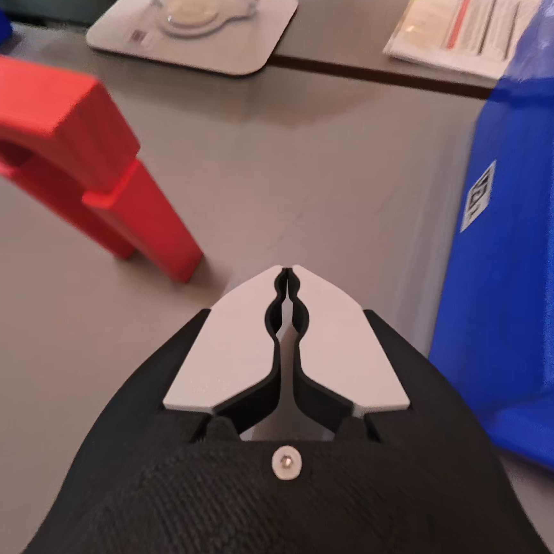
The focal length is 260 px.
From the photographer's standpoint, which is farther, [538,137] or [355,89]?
[355,89]

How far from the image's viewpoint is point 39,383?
176mm

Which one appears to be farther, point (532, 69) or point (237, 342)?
point (532, 69)

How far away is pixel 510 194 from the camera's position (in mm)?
126

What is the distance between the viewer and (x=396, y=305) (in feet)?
0.594

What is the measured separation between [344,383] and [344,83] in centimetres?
31.6

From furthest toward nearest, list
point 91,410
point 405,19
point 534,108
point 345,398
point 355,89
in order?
point 405,19 → point 355,89 → point 91,410 → point 534,108 → point 345,398

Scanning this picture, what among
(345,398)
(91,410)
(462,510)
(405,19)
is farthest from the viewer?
(405,19)

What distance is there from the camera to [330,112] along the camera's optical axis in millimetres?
260

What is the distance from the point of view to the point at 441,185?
21.8 centimetres

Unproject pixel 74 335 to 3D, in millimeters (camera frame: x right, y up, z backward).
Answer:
(-143, -42, -188)

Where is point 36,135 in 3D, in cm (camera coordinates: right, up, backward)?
(-8.3, 4.9, -9.4)

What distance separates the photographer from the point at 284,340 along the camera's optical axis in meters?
0.177

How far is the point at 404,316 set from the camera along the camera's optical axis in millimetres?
178

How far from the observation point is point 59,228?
0.225 m

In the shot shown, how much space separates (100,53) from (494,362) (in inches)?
18.41

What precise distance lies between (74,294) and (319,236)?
7.58 inches

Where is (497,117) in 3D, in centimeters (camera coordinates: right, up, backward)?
(16.2, 11.6, -18.5)

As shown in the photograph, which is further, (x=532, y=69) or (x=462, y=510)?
(x=532, y=69)

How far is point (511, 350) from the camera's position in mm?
86

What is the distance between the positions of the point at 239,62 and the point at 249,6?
3.57 inches

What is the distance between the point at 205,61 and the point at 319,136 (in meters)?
0.164

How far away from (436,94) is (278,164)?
7.19 inches
